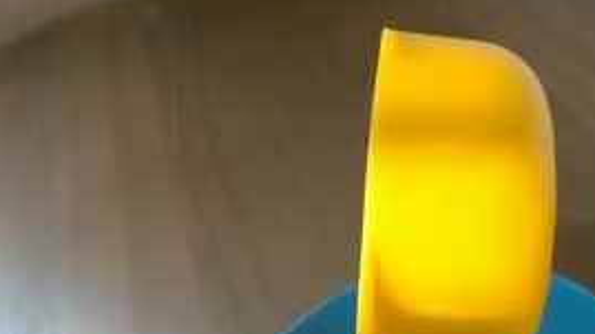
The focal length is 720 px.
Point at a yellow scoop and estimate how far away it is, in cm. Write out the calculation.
Position in the image: (461, 191)
Endpoints: (366, 203), (554, 218)
Size in pixels = √((554 - 366)² + (218 - 203)²) = 189 px
Actual size ≈ 3.0 cm
Depth = focal length · actual size / size in pixels = 720 · 3.0 / 189 = 11.4 cm
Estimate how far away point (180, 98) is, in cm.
67.2
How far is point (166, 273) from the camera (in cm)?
49.7
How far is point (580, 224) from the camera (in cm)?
42.5
